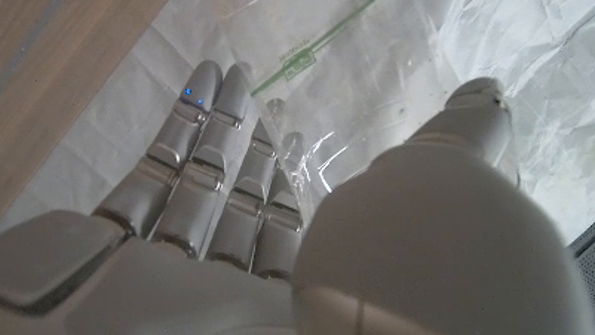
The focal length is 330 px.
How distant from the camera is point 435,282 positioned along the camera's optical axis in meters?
0.051

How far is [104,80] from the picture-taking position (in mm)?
528

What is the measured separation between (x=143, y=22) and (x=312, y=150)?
493mm

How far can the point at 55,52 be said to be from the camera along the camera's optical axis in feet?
1.097

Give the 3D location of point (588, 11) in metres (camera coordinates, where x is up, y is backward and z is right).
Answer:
(0.243, -0.665, 0.484)

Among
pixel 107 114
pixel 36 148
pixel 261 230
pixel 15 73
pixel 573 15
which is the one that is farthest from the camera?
pixel 573 15

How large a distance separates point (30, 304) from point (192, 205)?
6.4cm

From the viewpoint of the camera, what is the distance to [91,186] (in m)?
0.557

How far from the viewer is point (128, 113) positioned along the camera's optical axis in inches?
21.58

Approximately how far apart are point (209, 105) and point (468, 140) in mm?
92

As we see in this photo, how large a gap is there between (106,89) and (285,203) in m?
0.537

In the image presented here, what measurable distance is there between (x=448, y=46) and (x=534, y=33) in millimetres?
164

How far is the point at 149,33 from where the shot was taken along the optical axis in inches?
21.00

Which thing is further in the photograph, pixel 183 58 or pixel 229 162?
pixel 183 58

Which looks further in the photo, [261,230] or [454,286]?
[261,230]

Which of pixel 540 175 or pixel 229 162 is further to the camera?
pixel 540 175

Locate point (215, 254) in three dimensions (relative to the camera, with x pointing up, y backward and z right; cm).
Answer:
(-2.8, -11.0, -2.9)

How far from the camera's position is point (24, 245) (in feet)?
0.187

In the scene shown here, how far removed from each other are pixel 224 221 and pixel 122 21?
432mm

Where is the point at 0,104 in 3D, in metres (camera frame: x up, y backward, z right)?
(0.062, -0.303, -0.310)

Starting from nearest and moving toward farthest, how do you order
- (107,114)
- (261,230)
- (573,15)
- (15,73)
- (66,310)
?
(66,310) → (261,230) → (15,73) → (107,114) → (573,15)

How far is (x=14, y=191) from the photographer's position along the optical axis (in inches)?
19.57

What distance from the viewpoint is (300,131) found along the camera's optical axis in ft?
0.431
